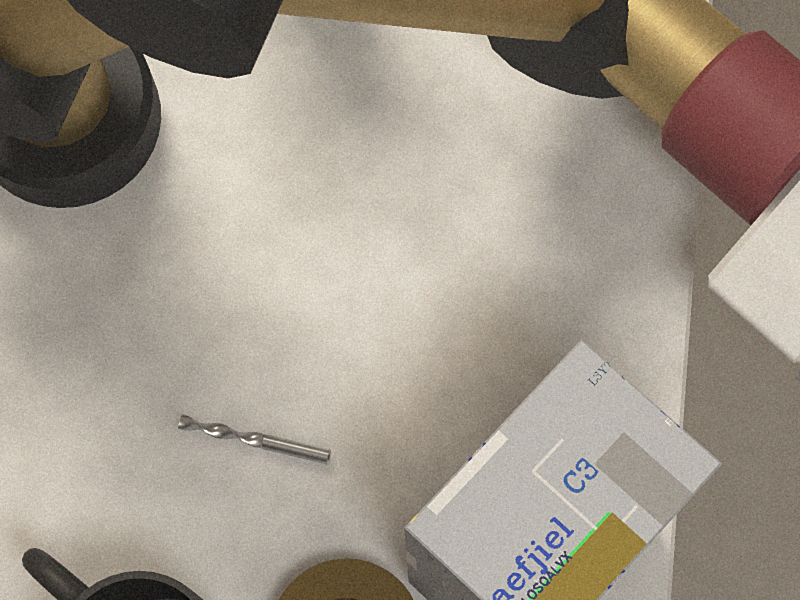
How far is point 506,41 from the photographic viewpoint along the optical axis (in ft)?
2.507

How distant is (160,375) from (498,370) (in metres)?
0.155

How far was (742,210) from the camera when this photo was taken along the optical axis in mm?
729

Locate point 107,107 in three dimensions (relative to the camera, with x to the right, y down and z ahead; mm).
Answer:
(-133, -88, 806)

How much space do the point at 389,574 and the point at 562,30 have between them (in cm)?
24.3

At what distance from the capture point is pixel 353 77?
84.6 cm

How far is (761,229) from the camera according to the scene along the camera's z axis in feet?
2.357

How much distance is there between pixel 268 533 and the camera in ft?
2.590

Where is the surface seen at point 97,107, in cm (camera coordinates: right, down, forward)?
(-13.6, -8.6, 79.3)

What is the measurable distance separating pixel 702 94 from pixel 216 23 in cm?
25.4

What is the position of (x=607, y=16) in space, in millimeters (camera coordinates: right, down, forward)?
(86, -117, 731)

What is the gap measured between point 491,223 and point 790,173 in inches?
6.49

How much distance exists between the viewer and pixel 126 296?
81.9cm

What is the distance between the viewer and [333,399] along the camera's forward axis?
80.5 cm

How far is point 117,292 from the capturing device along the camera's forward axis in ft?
2.689

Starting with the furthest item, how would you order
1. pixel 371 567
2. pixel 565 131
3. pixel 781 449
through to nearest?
pixel 781 449 > pixel 565 131 > pixel 371 567

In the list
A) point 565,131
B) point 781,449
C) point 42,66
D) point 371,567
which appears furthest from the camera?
point 781,449

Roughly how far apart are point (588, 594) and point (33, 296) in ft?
1.092

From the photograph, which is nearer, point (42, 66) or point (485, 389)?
point (42, 66)

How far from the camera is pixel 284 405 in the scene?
0.805 m

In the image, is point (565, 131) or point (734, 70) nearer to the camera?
point (734, 70)

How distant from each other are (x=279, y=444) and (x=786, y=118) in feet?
0.867
